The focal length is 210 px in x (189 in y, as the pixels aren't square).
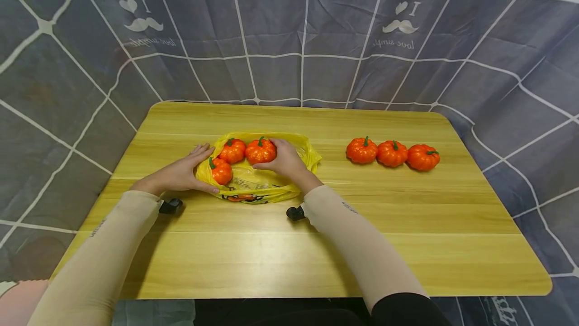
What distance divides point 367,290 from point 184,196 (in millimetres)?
431

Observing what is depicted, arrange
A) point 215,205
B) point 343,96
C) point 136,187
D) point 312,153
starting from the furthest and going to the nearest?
point 343,96
point 312,153
point 215,205
point 136,187

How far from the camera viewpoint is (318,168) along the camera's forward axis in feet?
1.93

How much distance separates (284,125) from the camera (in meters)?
0.67

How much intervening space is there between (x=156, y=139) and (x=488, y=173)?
947mm

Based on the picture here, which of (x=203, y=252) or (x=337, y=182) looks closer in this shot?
(x=203, y=252)

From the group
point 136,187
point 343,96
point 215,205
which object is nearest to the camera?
point 136,187

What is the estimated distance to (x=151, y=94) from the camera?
669mm

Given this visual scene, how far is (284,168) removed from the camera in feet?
1.56

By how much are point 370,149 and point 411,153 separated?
4.70 inches

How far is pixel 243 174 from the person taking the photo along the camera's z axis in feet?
1.84

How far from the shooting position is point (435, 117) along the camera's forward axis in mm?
735

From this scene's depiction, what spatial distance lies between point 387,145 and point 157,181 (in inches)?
22.15

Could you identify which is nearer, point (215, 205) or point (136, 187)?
point (136, 187)

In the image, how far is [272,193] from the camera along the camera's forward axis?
1.653 feet

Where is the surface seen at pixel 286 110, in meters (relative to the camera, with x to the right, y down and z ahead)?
(-0.019, -0.194, 0.715)

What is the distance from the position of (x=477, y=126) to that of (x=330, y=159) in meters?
0.47

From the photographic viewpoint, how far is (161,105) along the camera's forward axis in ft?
2.29

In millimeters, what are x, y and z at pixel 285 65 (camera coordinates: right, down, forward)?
(-20, -305, 606)

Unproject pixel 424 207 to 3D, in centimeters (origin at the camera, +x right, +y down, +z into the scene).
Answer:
(32.1, 12.1, 52.1)

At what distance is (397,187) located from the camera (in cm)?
56.0

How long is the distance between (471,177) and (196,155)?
2.404 ft

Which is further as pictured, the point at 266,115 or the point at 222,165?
the point at 266,115
